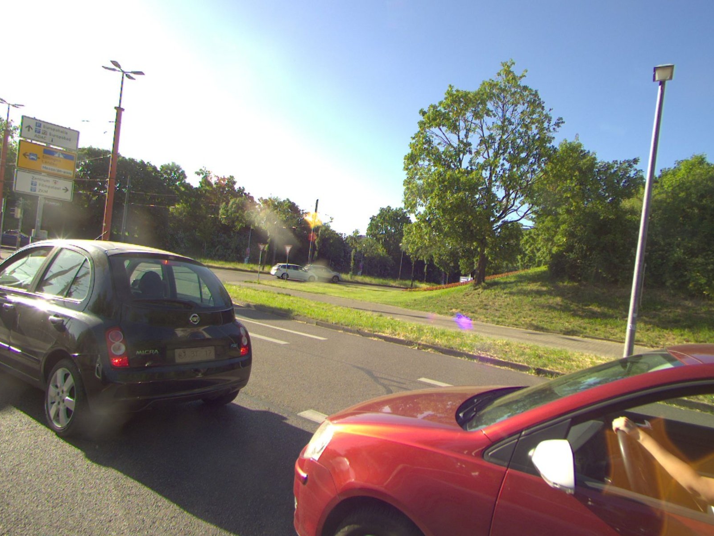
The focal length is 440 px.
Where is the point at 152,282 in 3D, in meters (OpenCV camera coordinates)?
(-2.16, 0.15, 4.72)

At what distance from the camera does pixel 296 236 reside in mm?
76593

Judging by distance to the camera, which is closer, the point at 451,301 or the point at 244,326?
the point at 244,326

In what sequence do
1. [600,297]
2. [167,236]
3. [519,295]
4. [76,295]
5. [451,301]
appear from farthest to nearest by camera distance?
[167,236] > [451,301] > [519,295] > [600,297] > [76,295]

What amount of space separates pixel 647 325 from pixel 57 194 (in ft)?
83.9

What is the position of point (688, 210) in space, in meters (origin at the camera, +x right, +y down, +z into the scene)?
(15.44, -2.59, 20.14)

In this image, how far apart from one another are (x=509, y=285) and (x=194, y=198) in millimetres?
66784

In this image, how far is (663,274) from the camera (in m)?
18.1

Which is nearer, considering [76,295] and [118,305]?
[118,305]

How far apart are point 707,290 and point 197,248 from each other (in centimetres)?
6975

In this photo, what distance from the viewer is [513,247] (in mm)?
20598

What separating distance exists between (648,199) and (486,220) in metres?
10.2

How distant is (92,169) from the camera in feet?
207

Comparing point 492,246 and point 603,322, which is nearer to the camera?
point 603,322

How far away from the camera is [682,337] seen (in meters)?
14.5

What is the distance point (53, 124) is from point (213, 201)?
200ft

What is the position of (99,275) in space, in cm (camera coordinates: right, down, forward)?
(-203, 6, 354)

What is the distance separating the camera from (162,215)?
6496 centimetres

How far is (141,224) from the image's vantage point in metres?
66.1

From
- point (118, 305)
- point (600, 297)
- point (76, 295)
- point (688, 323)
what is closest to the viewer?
point (118, 305)

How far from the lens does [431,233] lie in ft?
67.9

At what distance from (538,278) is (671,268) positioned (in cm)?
610

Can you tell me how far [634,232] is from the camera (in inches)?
771
